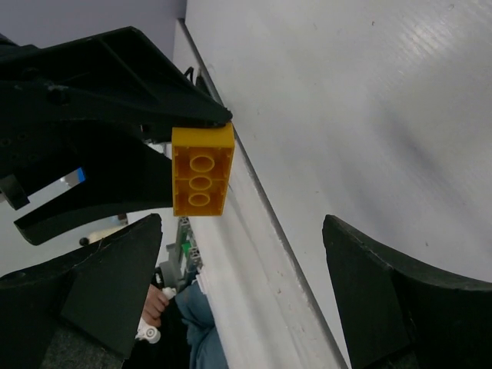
The remaining forward travel before the fingers are even with the block is 29 mm.
With respect to the fingers, the block is located on the left.
